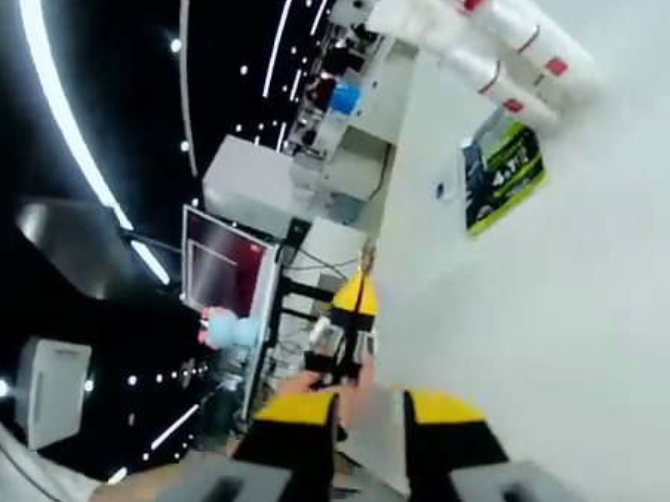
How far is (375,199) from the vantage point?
150.81 inches

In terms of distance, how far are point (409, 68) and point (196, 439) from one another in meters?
7.25

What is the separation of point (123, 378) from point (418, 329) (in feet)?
15.51

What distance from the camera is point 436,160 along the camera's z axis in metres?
0.46

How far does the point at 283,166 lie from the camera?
4.75 m

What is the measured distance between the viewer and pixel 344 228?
7.103 ft

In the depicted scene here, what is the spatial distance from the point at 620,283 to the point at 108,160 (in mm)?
3424

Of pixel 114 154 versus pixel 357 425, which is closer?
pixel 357 425

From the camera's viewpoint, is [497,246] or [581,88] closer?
[581,88]

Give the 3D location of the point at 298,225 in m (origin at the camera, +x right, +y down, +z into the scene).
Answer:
(-0.556, -0.385, 4.729)

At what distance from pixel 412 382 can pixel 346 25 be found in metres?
6.28

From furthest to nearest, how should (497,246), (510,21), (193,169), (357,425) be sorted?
(193,169) → (357,425) → (497,246) → (510,21)

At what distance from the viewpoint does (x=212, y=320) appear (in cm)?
50.0

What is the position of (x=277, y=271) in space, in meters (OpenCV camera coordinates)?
(-0.114, 0.041, 0.613)

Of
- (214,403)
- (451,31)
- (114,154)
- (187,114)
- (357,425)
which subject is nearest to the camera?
(451,31)

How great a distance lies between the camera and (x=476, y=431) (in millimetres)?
74

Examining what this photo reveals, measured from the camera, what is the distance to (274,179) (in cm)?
464.1

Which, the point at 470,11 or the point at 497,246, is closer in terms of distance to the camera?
the point at 470,11

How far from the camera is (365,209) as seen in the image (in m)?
4.16

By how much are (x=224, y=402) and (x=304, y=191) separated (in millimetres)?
4446

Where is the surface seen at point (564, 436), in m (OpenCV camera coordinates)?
(0.131, 0.111, 0.121)

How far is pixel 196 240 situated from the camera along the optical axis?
0.70 m

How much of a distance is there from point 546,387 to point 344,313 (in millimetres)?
215
